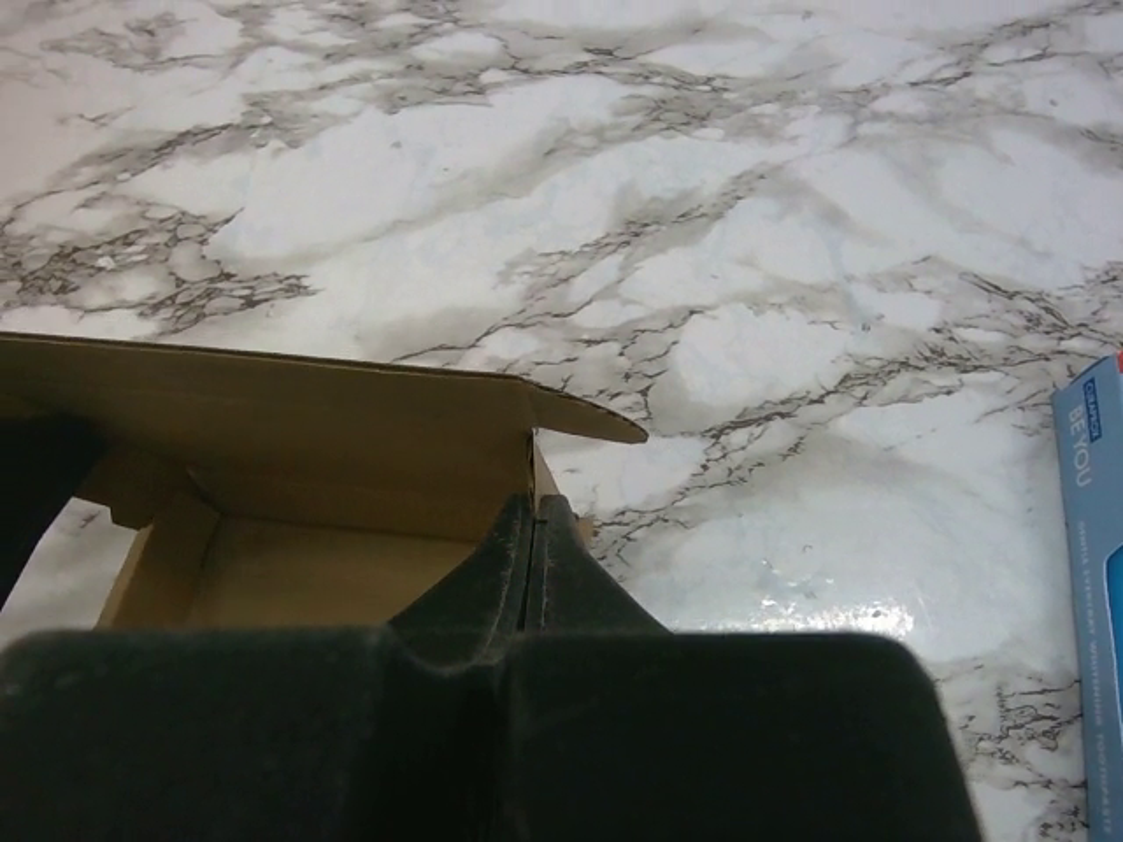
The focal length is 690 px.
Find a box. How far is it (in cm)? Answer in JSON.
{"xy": [1085, 407], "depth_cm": 22.6}
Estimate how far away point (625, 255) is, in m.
0.28
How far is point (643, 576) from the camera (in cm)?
22.3
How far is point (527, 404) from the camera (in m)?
0.13
